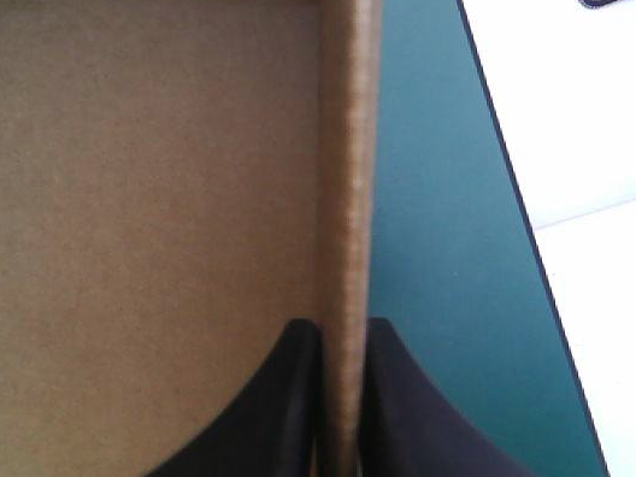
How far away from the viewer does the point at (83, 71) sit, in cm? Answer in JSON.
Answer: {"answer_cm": 16.0}
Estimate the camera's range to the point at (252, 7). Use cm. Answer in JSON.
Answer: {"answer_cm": 15.1}
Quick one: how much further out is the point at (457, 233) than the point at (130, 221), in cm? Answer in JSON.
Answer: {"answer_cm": 7.2}
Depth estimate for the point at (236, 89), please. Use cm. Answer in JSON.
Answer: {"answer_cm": 15.7}
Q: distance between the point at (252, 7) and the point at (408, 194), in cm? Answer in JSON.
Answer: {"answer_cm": 11.2}
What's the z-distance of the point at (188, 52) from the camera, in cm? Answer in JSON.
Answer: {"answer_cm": 15.6}
